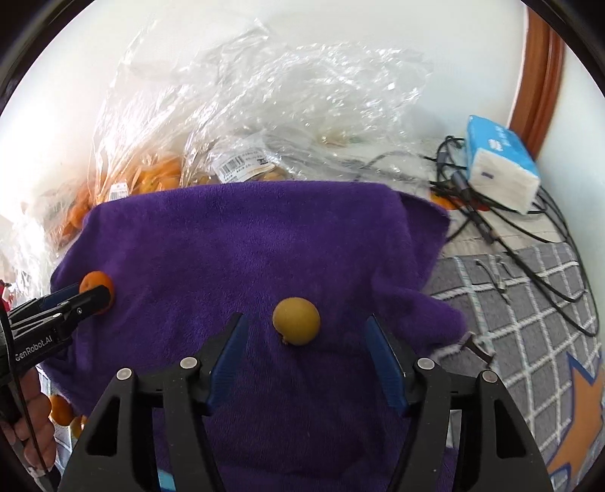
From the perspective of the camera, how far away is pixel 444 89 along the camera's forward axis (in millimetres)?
227

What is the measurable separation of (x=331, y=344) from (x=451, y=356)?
0.266ft

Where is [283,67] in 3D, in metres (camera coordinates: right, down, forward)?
(-0.023, -0.180, 0.167)

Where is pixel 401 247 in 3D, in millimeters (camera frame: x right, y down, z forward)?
(57, -6, 134)

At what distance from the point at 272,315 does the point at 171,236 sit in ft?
0.445

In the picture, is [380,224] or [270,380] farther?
[380,224]

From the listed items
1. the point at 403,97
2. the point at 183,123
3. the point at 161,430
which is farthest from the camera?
the point at 183,123

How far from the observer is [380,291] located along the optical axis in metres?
0.133

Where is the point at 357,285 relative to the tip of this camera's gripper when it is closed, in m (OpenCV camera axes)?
(0.033, -0.018, 0.023)

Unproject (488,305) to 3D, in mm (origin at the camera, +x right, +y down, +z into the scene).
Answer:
(137, 36, 134)

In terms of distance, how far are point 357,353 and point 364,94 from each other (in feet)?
0.726

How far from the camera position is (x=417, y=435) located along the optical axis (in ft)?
0.139

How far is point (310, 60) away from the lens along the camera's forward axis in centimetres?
15.5

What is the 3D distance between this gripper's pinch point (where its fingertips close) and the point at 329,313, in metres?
0.020

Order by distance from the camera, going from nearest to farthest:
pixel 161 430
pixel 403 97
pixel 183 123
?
pixel 161 430
pixel 403 97
pixel 183 123

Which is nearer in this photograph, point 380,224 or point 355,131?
point 380,224

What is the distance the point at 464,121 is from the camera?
263 mm

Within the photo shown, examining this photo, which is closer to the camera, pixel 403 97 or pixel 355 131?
pixel 403 97

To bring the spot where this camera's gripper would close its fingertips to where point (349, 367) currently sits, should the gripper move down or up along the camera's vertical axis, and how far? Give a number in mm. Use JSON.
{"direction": "down", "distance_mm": 27}

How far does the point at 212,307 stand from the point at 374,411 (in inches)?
4.91

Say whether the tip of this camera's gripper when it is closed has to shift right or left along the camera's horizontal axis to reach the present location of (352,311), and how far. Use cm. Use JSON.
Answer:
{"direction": "right", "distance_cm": 2.8}

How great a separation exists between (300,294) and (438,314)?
88 mm

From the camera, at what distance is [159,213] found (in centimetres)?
19.1

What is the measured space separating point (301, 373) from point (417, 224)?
0.436ft

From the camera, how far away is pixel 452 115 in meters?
0.259

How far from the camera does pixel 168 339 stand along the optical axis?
0.140m

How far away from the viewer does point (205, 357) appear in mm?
75
